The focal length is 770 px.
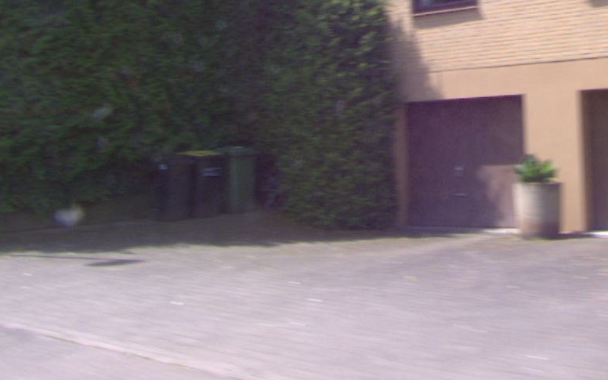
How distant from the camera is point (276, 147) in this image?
1377 centimetres

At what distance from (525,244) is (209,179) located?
524 centimetres

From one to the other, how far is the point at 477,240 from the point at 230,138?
4890mm

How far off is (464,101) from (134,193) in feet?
18.2

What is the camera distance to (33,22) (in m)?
11.2

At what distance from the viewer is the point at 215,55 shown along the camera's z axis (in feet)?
43.4

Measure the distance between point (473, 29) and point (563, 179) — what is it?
2.85m

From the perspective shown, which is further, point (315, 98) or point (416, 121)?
point (416, 121)

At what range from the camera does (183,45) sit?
41.8 feet

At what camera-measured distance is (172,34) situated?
12454mm

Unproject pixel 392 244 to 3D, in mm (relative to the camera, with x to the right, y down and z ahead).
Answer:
(1261, 740, 10909)

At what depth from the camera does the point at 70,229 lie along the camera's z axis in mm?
11686

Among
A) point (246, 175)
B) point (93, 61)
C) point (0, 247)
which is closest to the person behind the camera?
point (0, 247)

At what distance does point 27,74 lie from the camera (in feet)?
37.4

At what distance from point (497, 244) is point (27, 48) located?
22.8 feet

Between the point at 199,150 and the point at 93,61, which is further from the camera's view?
the point at 199,150

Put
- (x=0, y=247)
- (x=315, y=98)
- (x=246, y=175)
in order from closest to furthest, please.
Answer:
(x=0, y=247) → (x=315, y=98) → (x=246, y=175)

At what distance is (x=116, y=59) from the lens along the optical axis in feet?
39.9

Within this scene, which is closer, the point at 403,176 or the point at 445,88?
the point at 445,88

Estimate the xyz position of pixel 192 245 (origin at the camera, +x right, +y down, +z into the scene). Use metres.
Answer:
(-1.35, 0.66, 10.30)

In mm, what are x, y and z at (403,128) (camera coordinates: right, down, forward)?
(1759, -1023, 13618)

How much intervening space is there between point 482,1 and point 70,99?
6416 millimetres

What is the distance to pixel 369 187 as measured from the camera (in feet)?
41.9
